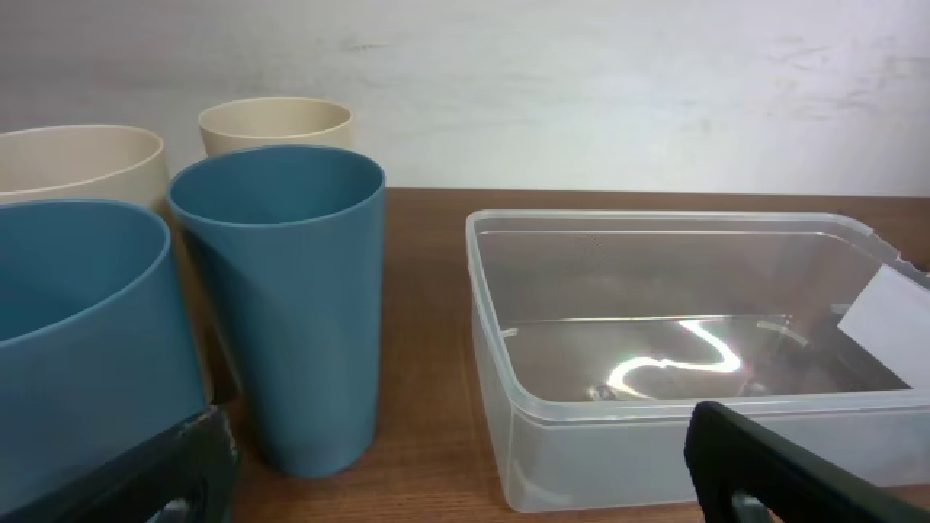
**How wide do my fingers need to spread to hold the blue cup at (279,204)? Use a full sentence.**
The width across the blue cup at (279,204) works out to 7.5 cm.

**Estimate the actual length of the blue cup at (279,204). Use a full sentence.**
The real-world length of the blue cup at (279,204) comes to approximately 17.4 cm.

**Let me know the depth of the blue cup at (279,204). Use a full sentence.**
The estimated depth of the blue cup at (279,204) from the camera is 25.0 cm.

